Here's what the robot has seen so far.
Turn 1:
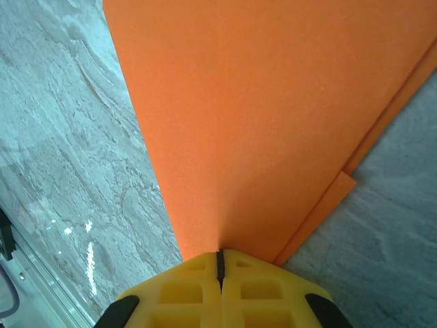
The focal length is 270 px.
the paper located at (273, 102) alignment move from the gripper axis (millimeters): right: 12, up: 58
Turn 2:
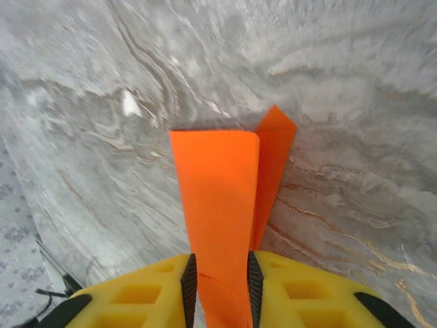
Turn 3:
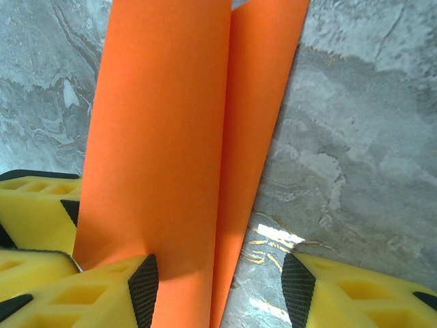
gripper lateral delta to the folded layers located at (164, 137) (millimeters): left: 17
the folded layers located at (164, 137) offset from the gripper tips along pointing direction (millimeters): 6
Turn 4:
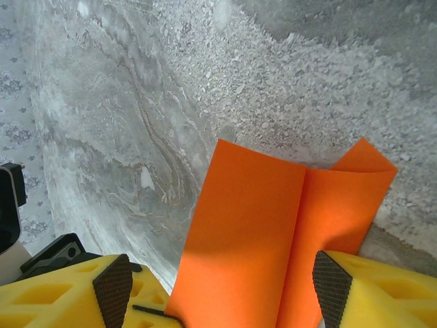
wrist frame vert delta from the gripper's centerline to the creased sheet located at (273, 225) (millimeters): up: 14
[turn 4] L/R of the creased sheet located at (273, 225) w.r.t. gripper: right
